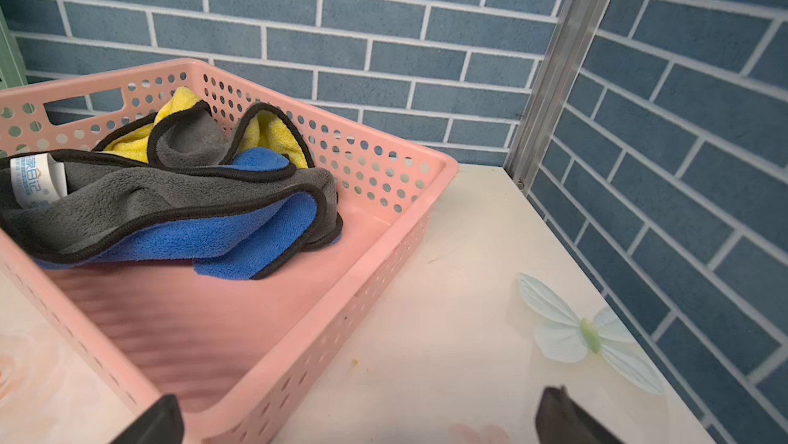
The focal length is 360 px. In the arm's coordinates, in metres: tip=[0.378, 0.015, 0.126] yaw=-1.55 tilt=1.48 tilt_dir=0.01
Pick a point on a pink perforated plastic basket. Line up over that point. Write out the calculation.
Pink perforated plastic basket: pixel (233, 344)
Going straight down, the gripper lands: below the picture
Error right in the picture: about -0.066 m
Error up in the picture: about 0.097 m
Picture right, in the arm's axes = (cos(yaw), sin(yaw)) = (cos(-1.55), sin(-1.55)) = (0.021, -1.000)
Picture up, in the arm's axes = (-sin(yaw), cos(yaw)) = (1.000, 0.021)
Move = error right * picture right + error up * picture up = -0.066 * (0.021, -1.000) + 0.097 * (1.000, 0.021) = (0.096, 0.068) m
Target = tip + move = (0.378, 0.015) + (0.096, 0.068) = (0.474, 0.083) m
Length of the move = sqrt(0.096^2 + 0.068^2) = 0.118 m
Lined up before moving (within 0.02 m)? 0.118 >= 0.02, so no
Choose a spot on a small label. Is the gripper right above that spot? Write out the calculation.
Small label: pixel (38, 182)
Going straight down, the gripper lands: below the picture
Error right in the picture: about -0.224 m
Error up in the picture: about 0.169 m
Picture right, in the arm's axes = (cos(yaw), sin(yaw)) = (cos(-1.55), sin(-1.55)) = (0.021, -1.000)
Picture up, in the arm's axes = (-sin(yaw), cos(yaw)) = (1.000, 0.021)
Move = error right * picture right + error up * picture up = -0.224 * (0.021, -1.000) + 0.169 * (1.000, 0.021) = (0.164, 0.228) m
Target = tip + move = (0.378, 0.015) + (0.164, 0.228) = (0.542, 0.243) m
Length of the move = sqrt(0.164^2 + 0.228^2) = 0.281 m
Lined up (within 0.02 m)? 0.281 >= 0.02, so no
